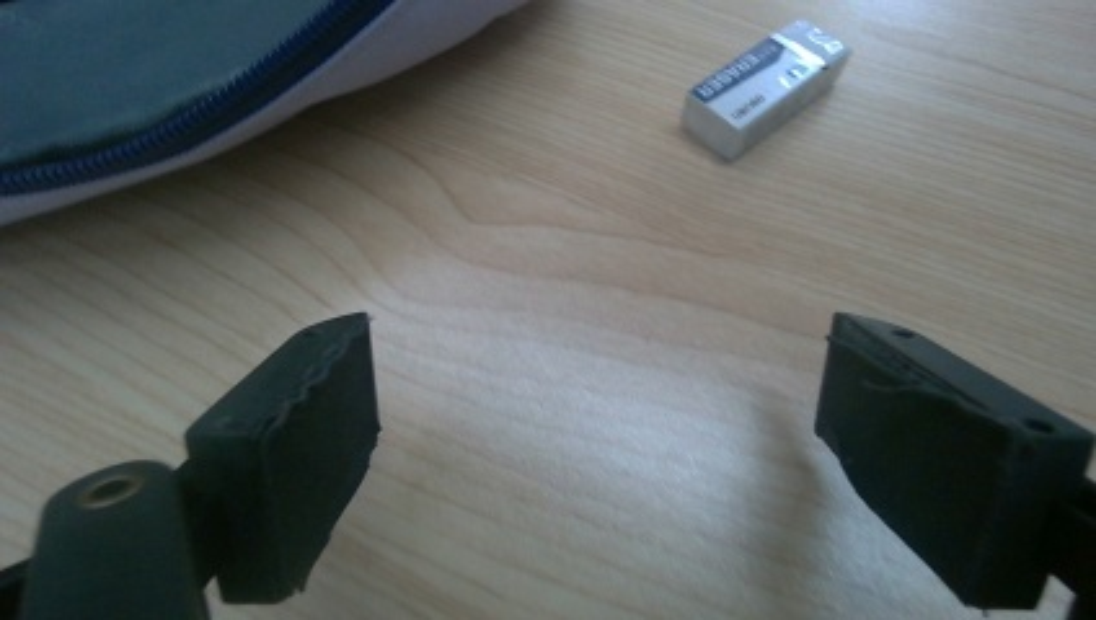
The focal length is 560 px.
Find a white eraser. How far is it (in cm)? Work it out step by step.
Pixel: (750, 96)
Opposite edges: (695, 136), (834, 37)
Span in the image = √((834 - 695)² + (136 - 37)²) = 171 px
Actual span ≈ 4.5 cm
Distance from the camera = focal length × actual span / span in the image = 560 × 4.5 / 171 = 14.7 cm
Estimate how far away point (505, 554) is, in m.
0.10
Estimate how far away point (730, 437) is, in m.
0.11
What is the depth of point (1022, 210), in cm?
13.0
